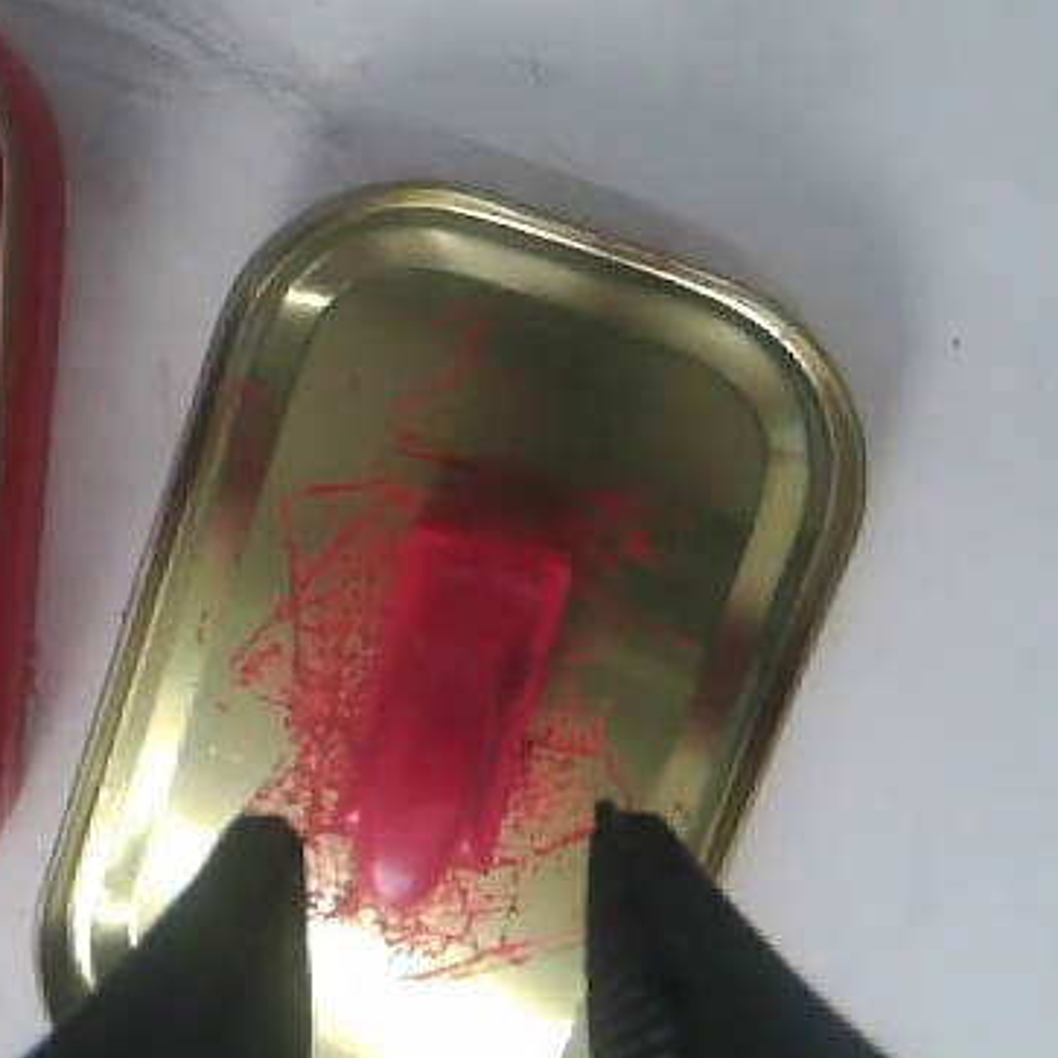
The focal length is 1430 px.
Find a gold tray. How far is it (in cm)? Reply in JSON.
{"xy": [421, 345], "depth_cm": 18.9}
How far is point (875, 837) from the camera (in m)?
0.196
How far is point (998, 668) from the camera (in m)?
0.191
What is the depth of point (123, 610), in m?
0.198
